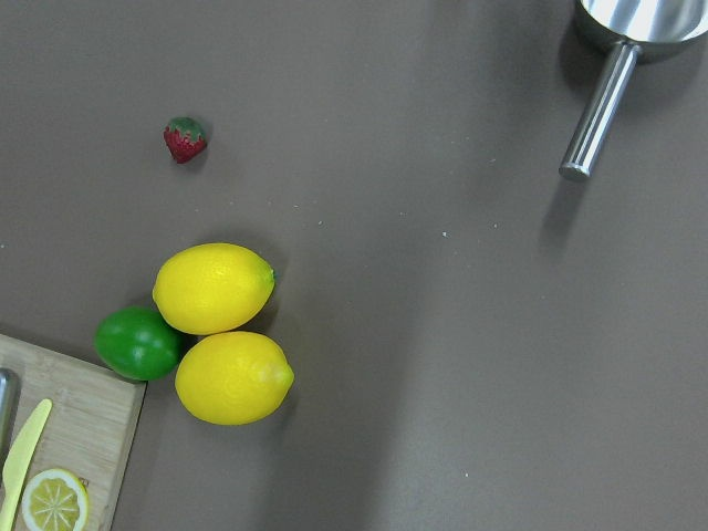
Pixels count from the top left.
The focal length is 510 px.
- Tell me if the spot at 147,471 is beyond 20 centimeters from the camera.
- Yep.
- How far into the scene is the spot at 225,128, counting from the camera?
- Approx. 42.7 centimeters.
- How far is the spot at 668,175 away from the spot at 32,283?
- Approx. 51.9 centimeters.
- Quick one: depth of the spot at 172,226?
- Approx. 42.9 centimeters.
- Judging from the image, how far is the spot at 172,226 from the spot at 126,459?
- Approx. 19.3 centimeters.
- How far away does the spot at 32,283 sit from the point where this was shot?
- Approx. 45.1 centimeters.
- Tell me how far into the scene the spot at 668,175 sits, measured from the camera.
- Approx. 35.8 centimeters.
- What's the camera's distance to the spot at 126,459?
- Approx. 41.4 centimeters.
